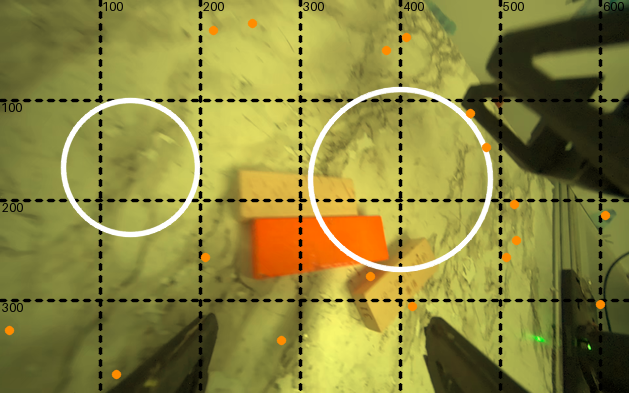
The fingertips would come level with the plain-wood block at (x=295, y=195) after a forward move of 6 centimetres.
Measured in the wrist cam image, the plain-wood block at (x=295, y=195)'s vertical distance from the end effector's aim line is 3 centimetres up.
